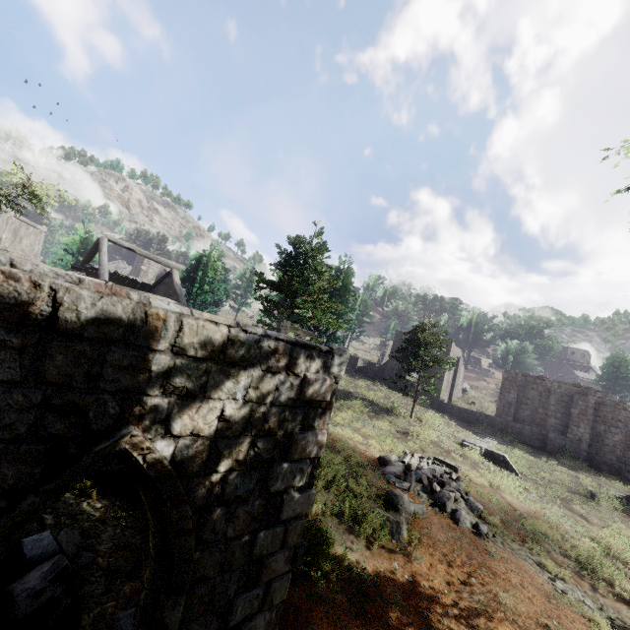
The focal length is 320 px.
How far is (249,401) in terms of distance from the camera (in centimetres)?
386

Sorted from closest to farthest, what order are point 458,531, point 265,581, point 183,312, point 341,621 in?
1. point 183,312
2. point 265,581
3. point 341,621
4. point 458,531

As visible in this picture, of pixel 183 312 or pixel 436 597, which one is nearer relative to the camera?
pixel 183 312

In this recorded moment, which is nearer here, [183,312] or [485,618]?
[183,312]

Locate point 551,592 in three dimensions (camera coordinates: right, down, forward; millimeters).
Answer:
(6611, 7739, 8797)

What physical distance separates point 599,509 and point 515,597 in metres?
14.2

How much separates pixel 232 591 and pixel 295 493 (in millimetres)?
1318

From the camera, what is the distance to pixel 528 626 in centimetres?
698

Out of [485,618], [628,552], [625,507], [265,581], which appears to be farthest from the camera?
[625,507]

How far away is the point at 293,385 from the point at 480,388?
4928 cm

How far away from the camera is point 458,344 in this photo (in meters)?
68.8

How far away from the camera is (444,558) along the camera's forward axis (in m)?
8.46

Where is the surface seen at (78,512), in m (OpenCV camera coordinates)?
(-5.05, 4.21, 6.72)

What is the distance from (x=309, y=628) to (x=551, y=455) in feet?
89.3

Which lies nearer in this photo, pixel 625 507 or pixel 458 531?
pixel 458 531

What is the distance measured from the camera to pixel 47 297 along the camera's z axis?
2395 millimetres

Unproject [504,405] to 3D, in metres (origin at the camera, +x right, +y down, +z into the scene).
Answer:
(16.79, 7.98, 27.91)

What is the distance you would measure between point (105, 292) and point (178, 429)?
5.03 ft

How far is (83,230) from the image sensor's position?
100.0ft

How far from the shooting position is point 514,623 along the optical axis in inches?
278

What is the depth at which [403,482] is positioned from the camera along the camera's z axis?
468 inches

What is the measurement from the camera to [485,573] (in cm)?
839

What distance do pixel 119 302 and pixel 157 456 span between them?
1.50 m
